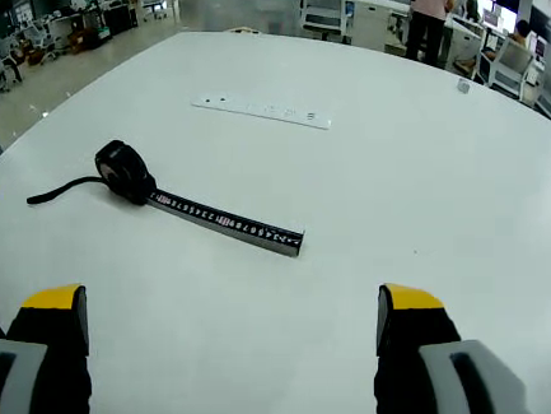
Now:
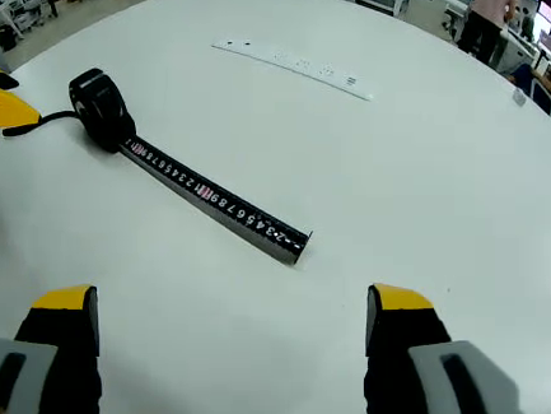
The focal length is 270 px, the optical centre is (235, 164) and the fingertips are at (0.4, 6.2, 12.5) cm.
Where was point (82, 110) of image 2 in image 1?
[110, 174]
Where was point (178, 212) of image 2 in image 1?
[204, 239]
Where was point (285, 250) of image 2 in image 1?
[290, 247]
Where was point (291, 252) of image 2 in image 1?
[294, 248]
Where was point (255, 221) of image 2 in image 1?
[264, 232]
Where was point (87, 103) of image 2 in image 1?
[117, 169]
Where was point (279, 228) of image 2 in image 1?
[281, 233]
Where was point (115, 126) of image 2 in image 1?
[139, 185]
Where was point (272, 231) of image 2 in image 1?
[278, 236]
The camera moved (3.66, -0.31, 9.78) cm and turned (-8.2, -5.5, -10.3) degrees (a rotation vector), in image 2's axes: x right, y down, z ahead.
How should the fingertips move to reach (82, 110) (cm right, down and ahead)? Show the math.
Same point in image 1: (110, 174)
Lens distortion: too large to triangulate
Depth ≈ 27.1 cm
Right of the camera ≈ -17.7 cm
Down from the camera ≈ -6.2 cm
Offset = (right, down, depth) − fingertips = (-17.7, -6.2, 27.1) − (0.4, 6.2, 12.5) = (-18.1, -12.4, 14.6) cm
Between the fingers? no
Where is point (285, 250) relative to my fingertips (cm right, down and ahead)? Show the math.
Same point in image 1: (290, 247)
Lens distortion: too large to triangulate
Depth ≈ 20.4 cm
Right of the camera ≈ 4.0 cm
Down from the camera ≈ 6.8 cm
Offset = (right, down, depth) − fingertips = (4.0, 6.8, 20.4) − (0.4, 6.2, 12.5) = (3.6, 0.6, 7.9) cm
Between the fingers? no
